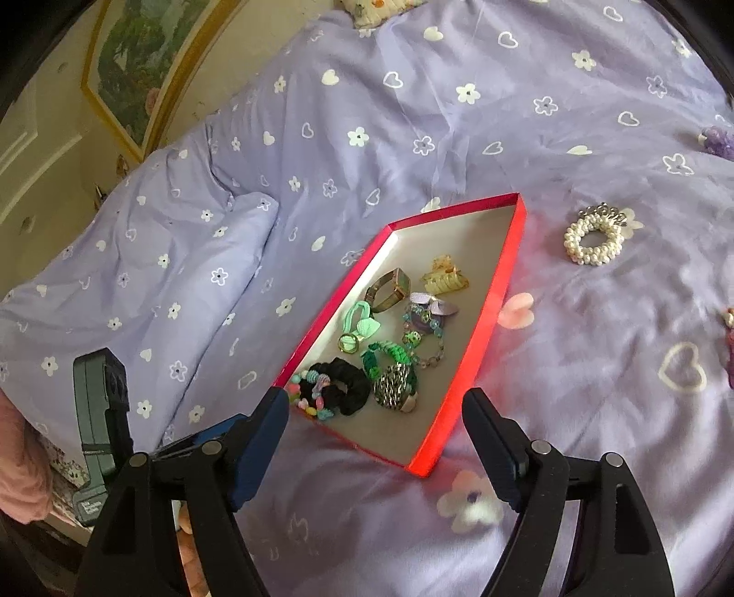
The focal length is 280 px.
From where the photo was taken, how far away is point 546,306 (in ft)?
0.613

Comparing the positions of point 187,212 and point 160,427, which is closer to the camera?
point 160,427

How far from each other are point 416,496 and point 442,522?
0.027 meters

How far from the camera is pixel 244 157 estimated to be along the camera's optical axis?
65.7cm

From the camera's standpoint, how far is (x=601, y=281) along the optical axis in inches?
6.42

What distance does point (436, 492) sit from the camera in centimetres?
13.8

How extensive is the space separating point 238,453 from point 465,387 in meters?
0.146

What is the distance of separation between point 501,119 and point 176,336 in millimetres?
781

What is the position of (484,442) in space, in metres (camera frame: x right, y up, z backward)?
(0.039, -0.044, -0.086)

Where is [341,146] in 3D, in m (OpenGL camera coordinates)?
(-0.064, 0.355, -0.518)

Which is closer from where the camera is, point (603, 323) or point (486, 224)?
point (603, 323)

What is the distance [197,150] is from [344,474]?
3.366 ft

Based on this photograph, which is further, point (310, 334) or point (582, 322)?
point (310, 334)

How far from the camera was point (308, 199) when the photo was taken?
63.8 centimetres

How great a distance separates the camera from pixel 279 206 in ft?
2.396

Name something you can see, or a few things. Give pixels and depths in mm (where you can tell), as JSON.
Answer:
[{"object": "pillow", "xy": [152, 257], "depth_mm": 620}, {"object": "red tray", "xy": [500, 285], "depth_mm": 208}, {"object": "silver chain", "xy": [392, 388]}, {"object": "pearl scrunchie", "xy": [594, 241], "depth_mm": 184}, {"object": "black scrunchie", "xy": [351, 388], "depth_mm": 236}]

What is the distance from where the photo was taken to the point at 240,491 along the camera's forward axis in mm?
64

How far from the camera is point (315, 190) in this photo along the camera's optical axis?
0.619 metres
